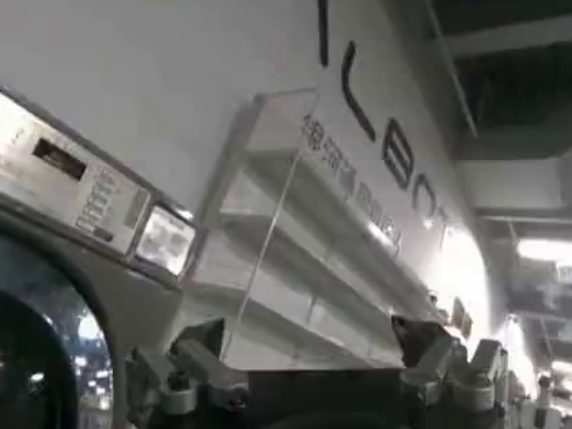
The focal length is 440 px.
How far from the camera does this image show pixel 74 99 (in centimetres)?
119.4

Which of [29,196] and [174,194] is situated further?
[174,194]

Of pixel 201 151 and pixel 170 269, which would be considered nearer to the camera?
pixel 170 269

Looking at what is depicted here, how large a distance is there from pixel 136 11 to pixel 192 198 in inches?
23.33

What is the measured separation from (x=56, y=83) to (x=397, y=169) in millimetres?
1852

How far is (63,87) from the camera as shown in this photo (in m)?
1.172

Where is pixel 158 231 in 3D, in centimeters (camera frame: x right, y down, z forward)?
(-19.3, 2.6, 66.9)

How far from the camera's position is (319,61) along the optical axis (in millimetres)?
1983

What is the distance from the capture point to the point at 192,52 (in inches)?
57.97

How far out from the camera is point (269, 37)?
1740 millimetres

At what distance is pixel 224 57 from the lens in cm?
157.3

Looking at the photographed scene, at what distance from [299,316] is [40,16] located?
138.0 centimetres

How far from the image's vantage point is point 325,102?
2.015m

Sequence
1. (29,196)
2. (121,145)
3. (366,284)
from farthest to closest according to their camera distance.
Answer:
(366,284), (121,145), (29,196)

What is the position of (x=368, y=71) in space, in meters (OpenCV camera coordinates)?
(0.425, -0.733, 2.275)

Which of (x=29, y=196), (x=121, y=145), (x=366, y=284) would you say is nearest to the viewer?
(x=29, y=196)

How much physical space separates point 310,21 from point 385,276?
1222 mm

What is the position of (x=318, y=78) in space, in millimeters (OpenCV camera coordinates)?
(145, -605, 1978)

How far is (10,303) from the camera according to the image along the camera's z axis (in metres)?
0.519

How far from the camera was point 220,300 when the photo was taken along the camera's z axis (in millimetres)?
1487

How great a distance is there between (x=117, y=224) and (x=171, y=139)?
2.840ft

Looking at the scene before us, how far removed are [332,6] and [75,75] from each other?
4.212ft

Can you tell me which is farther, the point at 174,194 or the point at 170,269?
the point at 174,194
